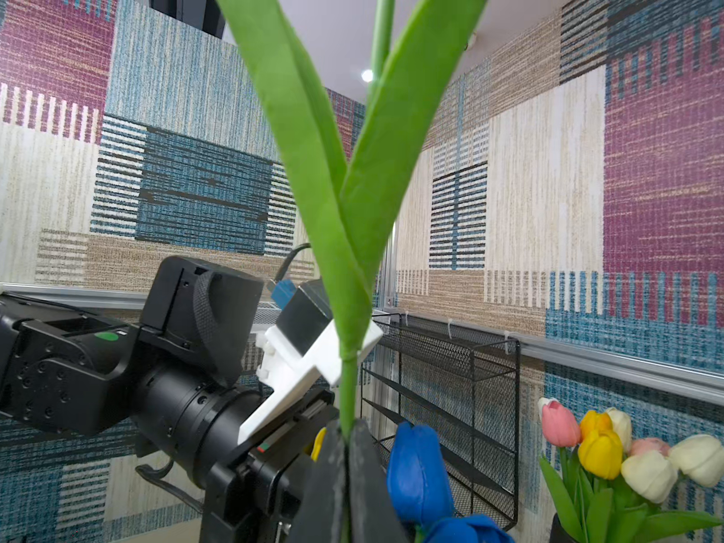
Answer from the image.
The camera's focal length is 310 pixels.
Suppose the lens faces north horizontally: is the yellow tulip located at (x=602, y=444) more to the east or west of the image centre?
East
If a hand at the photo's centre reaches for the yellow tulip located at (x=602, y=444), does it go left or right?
Right
